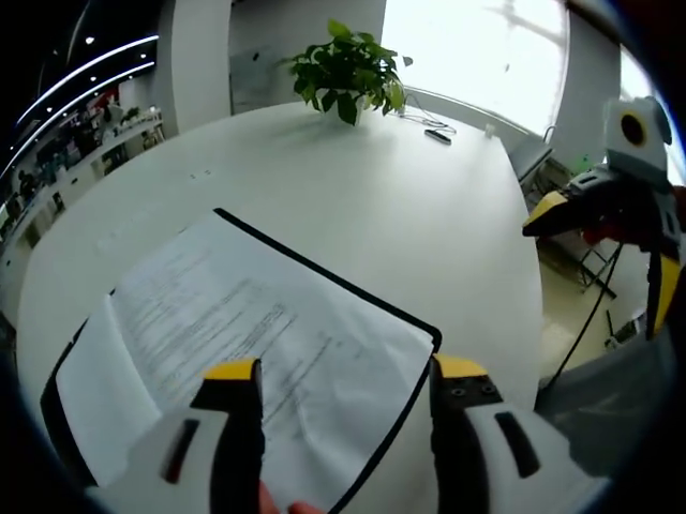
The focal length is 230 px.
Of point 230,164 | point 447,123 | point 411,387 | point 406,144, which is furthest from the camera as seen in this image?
point 447,123

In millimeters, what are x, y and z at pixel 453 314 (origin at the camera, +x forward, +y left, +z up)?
(195, -104, -55)

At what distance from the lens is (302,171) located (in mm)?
370

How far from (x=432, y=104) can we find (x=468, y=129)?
798 millimetres

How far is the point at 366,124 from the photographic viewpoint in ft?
2.22

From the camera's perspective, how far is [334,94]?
512 millimetres

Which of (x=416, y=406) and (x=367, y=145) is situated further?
(x=367, y=145)

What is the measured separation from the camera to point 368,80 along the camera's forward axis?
0.44 metres

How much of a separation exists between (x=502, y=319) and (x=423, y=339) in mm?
107

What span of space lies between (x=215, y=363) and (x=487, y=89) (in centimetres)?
241.5

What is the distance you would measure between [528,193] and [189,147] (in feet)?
7.69

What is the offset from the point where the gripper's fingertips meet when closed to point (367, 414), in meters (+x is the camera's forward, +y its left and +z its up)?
(0.006, -0.011, -0.045)

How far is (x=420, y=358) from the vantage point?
0.499 ft

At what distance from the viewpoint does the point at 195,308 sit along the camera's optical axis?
0.539ft

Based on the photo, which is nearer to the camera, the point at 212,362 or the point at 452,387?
the point at 452,387

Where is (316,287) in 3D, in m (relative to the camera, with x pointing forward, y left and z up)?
(0.193, 0.025, -0.026)

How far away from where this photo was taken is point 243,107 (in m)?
2.53

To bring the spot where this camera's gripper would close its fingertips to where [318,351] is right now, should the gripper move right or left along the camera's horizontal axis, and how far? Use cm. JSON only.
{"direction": "left", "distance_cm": 2.3}

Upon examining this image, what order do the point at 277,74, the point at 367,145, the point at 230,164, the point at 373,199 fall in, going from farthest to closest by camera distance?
the point at 277,74, the point at 367,145, the point at 230,164, the point at 373,199

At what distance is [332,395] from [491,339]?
157 mm

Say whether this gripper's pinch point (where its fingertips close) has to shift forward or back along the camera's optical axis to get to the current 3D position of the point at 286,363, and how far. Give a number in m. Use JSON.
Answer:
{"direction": "forward", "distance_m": 0.029}

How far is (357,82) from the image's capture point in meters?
0.45

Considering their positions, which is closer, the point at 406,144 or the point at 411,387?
the point at 411,387

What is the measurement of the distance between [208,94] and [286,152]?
8.235ft

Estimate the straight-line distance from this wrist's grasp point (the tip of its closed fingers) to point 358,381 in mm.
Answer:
35

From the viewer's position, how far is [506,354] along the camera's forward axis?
163 millimetres

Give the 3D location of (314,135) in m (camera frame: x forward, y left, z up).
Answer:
(0.537, 0.083, 0.326)
